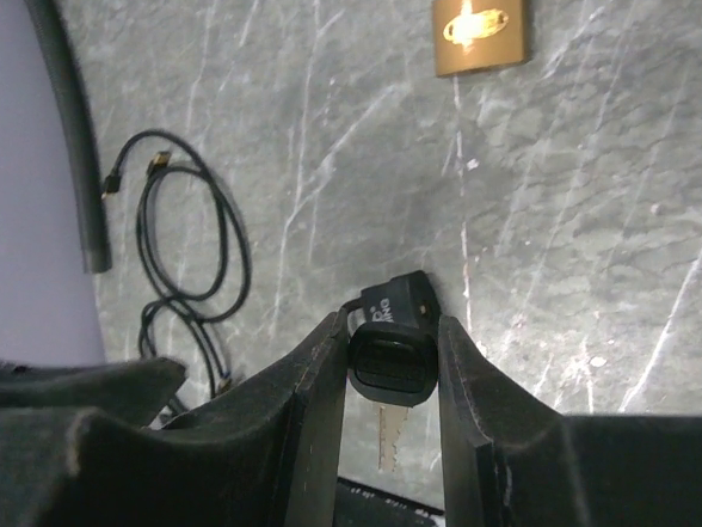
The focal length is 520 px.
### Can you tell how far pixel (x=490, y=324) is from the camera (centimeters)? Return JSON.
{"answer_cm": 33.4}

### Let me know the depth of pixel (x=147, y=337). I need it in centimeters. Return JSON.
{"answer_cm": 60.0}

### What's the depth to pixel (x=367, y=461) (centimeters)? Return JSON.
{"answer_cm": 42.8}

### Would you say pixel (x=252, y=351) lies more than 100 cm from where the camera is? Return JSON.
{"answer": false}

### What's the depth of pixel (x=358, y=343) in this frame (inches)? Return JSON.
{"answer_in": 5.9}

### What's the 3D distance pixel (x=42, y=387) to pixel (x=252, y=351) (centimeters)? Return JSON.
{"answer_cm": 24.5}

